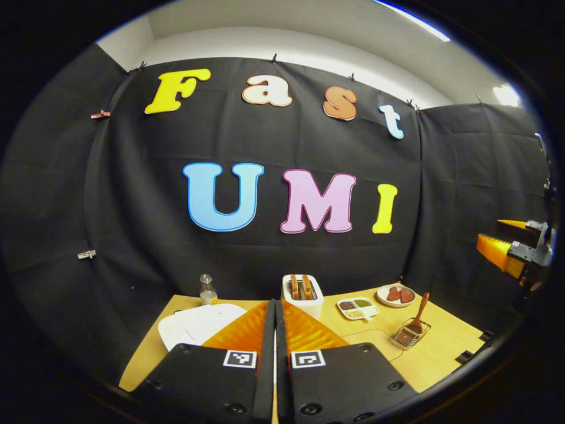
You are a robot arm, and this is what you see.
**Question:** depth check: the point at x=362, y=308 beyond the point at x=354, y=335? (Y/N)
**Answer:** Y

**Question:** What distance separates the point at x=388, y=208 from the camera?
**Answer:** 93.2 cm

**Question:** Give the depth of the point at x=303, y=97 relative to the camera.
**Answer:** 75.6 cm

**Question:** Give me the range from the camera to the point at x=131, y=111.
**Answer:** 55.1 cm

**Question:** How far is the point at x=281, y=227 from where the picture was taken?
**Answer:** 79.4 cm

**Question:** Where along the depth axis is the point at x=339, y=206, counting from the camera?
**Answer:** 85.2 cm

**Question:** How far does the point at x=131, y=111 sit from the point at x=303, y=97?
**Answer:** 85.0 cm

